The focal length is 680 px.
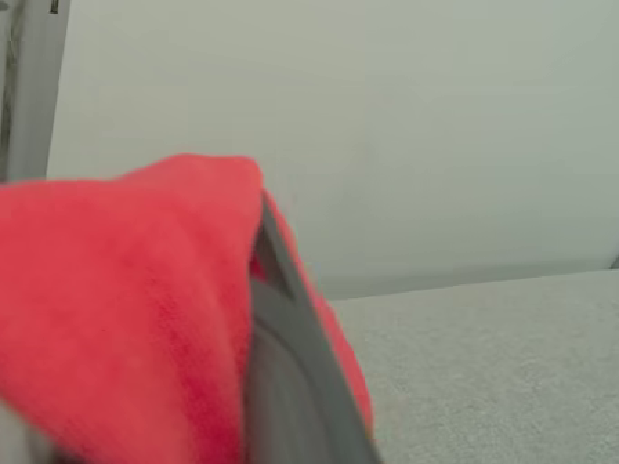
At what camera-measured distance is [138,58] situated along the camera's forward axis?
1.882ft

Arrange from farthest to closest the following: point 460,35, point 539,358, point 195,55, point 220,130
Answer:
point 460,35
point 220,130
point 195,55
point 539,358

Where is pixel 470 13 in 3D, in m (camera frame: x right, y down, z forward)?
(0.167, -0.229, 0.720)

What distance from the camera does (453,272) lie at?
39.28 inches

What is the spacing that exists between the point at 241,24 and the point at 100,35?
13.1cm

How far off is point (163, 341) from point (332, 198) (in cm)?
72.7

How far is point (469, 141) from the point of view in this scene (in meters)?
0.845

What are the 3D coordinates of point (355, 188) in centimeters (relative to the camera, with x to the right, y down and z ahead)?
(5.2, -5.1, 80.4)

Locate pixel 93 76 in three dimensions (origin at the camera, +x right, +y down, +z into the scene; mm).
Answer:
(-188, -135, 563)

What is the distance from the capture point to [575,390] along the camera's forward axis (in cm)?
49.5

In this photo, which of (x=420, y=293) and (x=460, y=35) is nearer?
(x=420, y=293)

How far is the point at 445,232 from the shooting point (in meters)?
0.933

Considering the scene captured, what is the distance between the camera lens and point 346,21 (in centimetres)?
65.3

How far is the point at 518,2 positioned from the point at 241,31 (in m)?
0.320

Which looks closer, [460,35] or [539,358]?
[539,358]

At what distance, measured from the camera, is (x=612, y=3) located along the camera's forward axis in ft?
2.664

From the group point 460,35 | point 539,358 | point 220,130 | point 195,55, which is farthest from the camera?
point 460,35

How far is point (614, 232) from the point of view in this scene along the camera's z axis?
1131mm

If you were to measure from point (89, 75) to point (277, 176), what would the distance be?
24.6 centimetres

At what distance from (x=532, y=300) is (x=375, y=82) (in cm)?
26.7

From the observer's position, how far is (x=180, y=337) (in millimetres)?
73

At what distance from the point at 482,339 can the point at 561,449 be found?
0.311 feet
